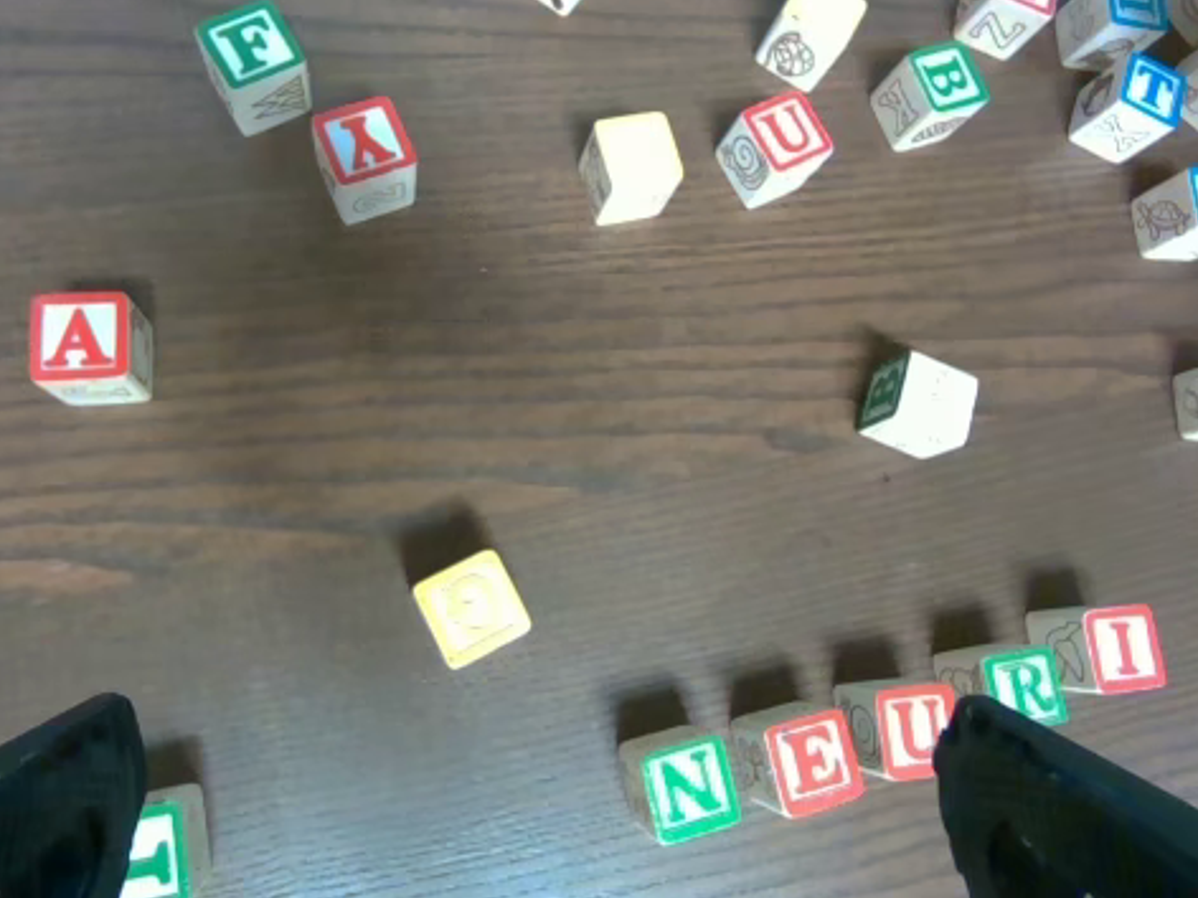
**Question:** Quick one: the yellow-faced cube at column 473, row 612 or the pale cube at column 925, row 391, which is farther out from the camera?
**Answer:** The pale cube, I'd say.

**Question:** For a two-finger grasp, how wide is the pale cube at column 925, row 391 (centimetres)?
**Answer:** I'd put it at 3.8 centimetres.

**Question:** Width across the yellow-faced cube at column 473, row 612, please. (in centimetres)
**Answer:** 3.0 centimetres wide.

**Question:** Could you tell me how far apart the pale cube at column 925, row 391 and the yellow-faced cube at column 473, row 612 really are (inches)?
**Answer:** About 7.5 inches apart.

